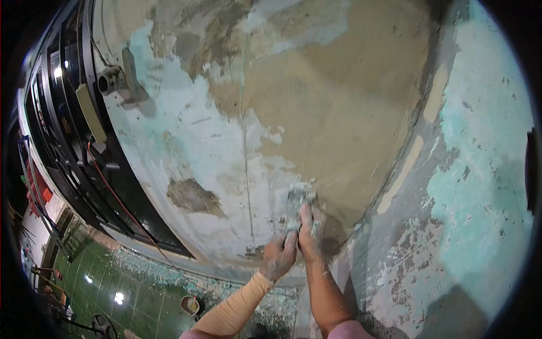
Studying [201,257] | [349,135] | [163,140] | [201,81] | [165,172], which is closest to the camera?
[201,81]

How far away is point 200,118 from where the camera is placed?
294mm

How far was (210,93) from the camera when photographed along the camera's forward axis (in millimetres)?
262

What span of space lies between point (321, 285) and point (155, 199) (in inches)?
23.08

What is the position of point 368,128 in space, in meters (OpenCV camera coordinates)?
(0.177, -0.079, 0.279)

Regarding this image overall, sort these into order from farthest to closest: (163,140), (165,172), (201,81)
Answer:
1. (165,172)
2. (163,140)
3. (201,81)

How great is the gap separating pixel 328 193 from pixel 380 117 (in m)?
0.22

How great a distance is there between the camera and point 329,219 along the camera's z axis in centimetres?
48.5

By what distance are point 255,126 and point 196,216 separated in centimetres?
40.9

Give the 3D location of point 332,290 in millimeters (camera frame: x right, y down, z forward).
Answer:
(146, 287, 330)

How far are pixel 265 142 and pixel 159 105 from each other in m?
0.23

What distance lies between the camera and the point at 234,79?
24.5 centimetres

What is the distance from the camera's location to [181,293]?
1.13 m

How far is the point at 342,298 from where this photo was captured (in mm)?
331

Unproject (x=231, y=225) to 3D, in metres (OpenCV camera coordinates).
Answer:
(-0.134, 0.177, 0.547)

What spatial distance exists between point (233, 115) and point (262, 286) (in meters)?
0.35

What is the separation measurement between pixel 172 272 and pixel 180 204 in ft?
4.38

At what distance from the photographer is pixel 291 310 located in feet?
3.68

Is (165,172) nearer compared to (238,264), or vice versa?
(165,172)

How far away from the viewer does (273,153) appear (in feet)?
1.12

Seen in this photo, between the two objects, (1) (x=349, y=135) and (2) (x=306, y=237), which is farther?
(2) (x=306, y=237)

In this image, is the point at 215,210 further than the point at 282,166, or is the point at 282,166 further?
the point at 215,210

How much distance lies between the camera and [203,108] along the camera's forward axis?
0.922 ft
